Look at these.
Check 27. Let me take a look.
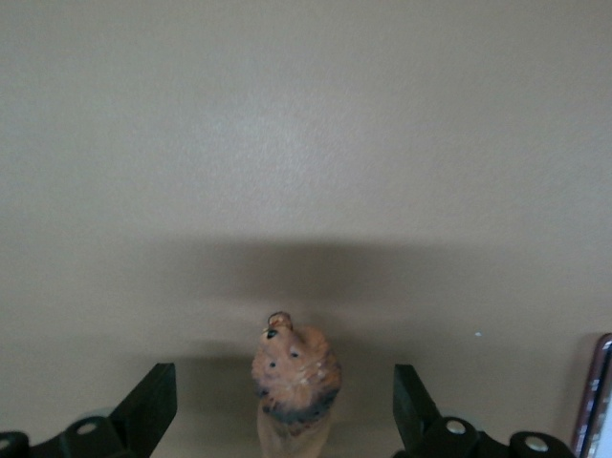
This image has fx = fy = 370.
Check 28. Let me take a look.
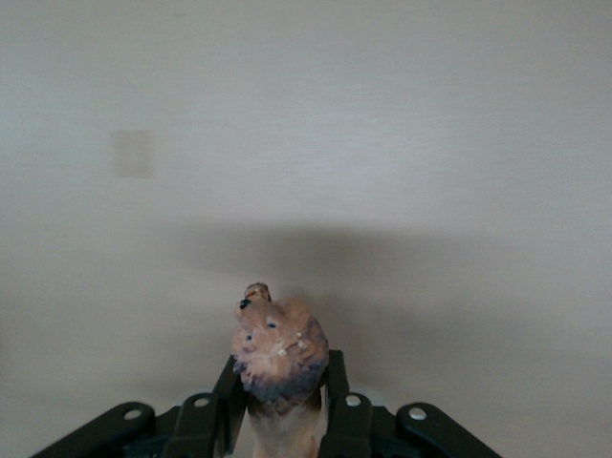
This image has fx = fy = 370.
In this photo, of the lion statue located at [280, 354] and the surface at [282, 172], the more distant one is the surface at [282, 172].
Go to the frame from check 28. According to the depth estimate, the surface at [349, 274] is 0.229 m from the camera.
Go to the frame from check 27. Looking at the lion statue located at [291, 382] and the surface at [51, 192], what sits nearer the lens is the lion statue located at [291, 382].
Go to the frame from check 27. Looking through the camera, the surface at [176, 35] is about 0.182 m away.
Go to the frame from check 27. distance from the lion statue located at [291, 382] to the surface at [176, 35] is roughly 0.170 m
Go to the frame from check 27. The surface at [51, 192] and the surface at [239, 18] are 0.129 m apart.
